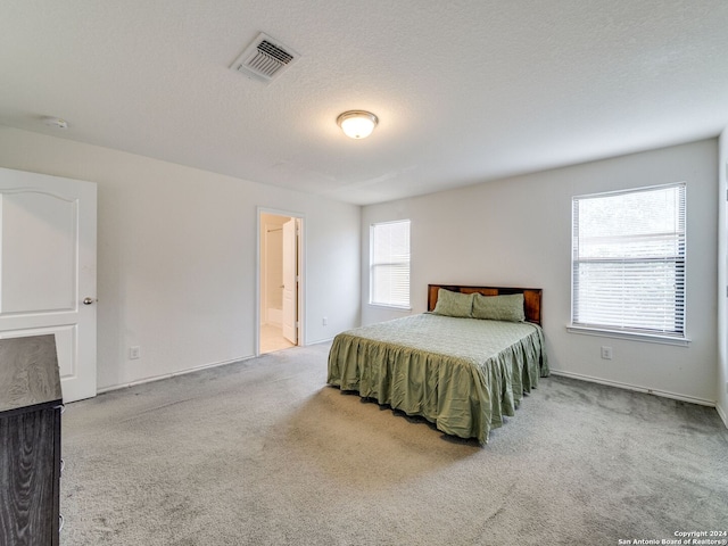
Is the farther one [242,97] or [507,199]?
[507,199]

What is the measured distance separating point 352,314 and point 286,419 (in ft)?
10.4

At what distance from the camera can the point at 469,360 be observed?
2.26 meters

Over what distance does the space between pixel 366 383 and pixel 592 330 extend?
2527 millimetres

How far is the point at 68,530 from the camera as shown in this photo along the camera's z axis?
144 centimetres

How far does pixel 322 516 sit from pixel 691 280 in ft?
12.0

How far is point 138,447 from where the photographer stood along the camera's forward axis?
2107 mm

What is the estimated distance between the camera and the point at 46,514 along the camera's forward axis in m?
0.95

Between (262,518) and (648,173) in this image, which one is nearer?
(262,518)

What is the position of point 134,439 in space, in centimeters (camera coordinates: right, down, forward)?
(-163, 118, 220)

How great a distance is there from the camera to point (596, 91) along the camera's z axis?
2.05 meters

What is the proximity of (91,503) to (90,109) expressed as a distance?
8.50 ft

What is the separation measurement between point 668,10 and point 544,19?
0.54m

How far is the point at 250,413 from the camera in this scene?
263 cm

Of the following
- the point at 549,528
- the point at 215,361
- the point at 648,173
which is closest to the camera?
the point at 549,528

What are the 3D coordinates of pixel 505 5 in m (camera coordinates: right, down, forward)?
(0.63, -1.20, 1.38)

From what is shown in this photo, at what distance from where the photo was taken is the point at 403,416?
260 cm

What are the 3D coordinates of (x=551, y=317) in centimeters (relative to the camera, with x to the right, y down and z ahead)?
(220, 53, 365)

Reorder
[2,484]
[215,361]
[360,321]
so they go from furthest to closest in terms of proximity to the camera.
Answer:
[360,321] → [215,361] → [2,484]

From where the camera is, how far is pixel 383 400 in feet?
9.00

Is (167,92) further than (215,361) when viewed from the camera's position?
No

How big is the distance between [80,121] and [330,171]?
2.24 m

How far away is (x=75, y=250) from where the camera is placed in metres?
2.78
